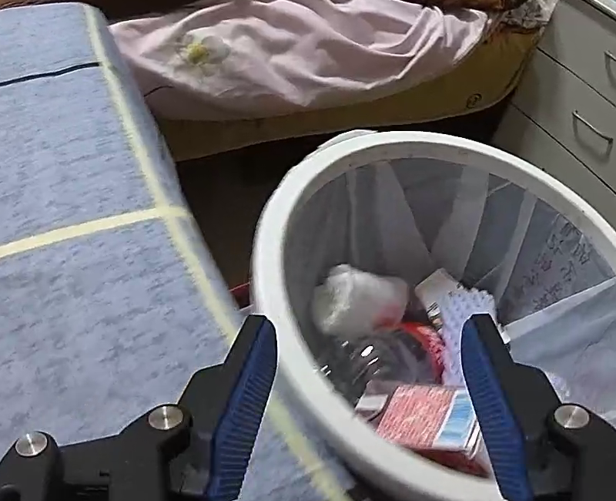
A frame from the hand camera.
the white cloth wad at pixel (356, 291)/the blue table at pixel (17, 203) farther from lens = the white cloth wad
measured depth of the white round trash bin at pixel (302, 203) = 25.0 centimeters
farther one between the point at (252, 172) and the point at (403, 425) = the point at (252, 172)
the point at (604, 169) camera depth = 75.7 centimeters
